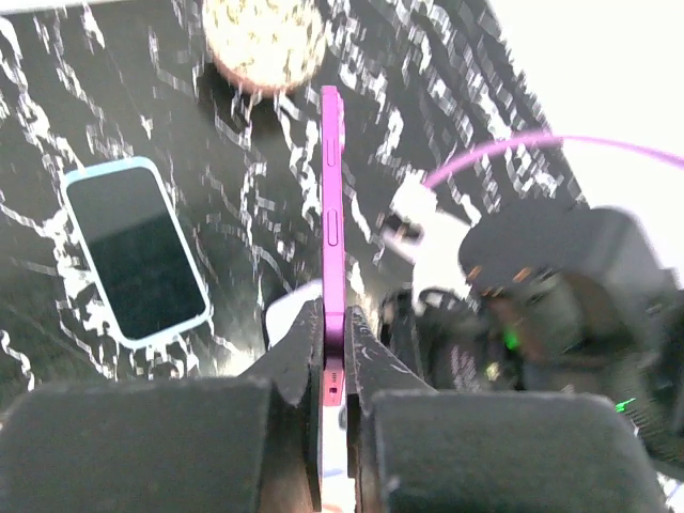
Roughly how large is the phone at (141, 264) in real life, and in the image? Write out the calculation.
Actual size ≈ 16.2 cm
Opposite edges: (105, 163), (168, 339)
Apparent size = √((168 − 105)² + (339 − 163)²) = 187 px
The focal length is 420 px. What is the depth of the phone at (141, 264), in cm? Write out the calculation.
Distance from the camera = focal length × actual size ÷ apparent size = 420 × 16.2 ÷ 187 = 36.4 cm
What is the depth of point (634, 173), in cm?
58.2
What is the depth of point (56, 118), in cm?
35.3
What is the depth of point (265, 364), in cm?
9.0
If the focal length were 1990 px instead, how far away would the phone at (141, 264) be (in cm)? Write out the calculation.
Distance from the camera = focal length × actual size ÷ apparent size = 1990 × 16.2 ÷ 187 = 172.4 cm
